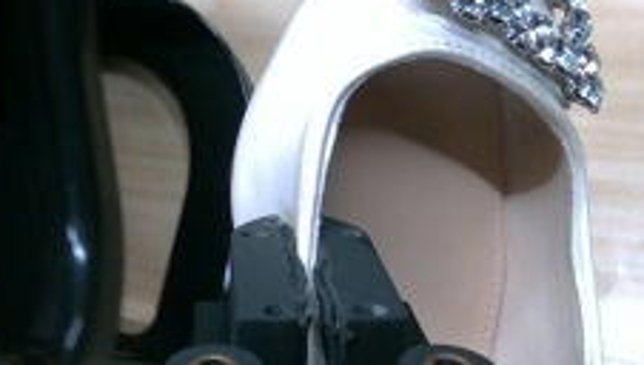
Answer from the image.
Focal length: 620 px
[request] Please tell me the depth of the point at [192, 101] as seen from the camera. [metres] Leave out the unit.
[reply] 0.345
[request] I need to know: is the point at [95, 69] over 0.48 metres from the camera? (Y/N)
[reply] N
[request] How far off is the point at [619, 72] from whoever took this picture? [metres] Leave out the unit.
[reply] 0.290
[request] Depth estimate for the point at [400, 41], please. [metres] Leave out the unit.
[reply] 0.125
